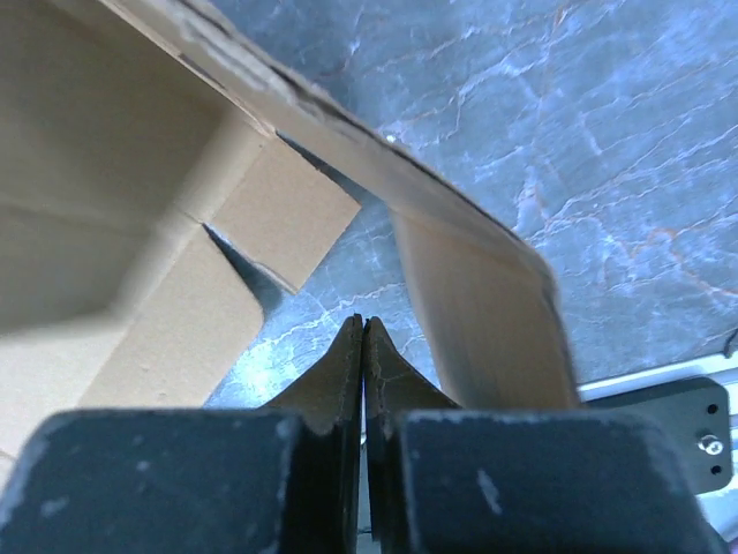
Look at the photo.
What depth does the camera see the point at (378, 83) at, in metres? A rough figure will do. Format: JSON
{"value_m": 0.21}
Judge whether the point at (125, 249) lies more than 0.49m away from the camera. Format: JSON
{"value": false}
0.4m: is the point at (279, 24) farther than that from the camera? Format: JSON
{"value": false}
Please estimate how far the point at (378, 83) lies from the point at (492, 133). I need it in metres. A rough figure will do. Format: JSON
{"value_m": 0.06}
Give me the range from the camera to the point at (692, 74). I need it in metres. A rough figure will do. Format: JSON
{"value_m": 0.21}
